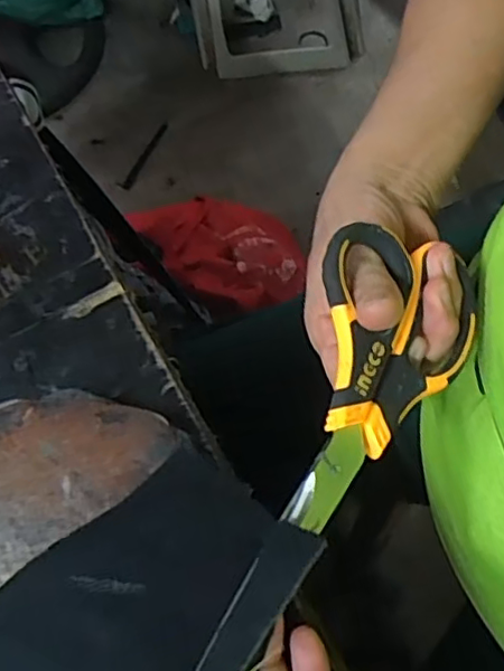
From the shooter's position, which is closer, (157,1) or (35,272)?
(35,272)

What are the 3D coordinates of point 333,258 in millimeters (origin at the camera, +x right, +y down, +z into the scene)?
(36, -34, 281)

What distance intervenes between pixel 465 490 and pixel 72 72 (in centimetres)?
144.1

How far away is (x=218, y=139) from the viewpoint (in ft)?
4.38

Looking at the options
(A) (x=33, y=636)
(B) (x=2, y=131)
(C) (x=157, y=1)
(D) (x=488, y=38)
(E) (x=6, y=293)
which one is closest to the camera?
(A) (x=33, y=636)

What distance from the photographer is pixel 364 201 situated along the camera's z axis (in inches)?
12.43

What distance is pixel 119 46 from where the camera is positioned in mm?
1475

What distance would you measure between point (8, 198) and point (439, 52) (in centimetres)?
25.2

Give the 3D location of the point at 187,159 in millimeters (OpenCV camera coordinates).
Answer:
(-117, -352, 1332)

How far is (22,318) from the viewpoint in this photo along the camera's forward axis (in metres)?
0.36

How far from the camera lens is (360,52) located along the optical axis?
1330 mm

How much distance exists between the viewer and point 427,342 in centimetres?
29.5

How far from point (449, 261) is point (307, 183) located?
99.7cm

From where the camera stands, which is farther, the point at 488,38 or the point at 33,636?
the point at 488,38

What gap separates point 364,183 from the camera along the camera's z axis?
12.77 inches

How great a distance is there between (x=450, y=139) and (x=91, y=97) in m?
1.26

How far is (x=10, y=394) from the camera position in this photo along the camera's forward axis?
0.35 m

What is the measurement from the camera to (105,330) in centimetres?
35.1

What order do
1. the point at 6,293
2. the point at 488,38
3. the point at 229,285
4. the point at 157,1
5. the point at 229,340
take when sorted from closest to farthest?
the point at 488,38
the point at 6,293
the point at 229,340
the point at 229,285
the point at 157,1

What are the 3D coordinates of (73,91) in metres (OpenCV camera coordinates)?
(-0.374, -0.540, 1.513)

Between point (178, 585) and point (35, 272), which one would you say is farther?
point (35, 272)

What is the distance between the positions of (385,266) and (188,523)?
133 millimetres

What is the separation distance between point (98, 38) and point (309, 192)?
669mm
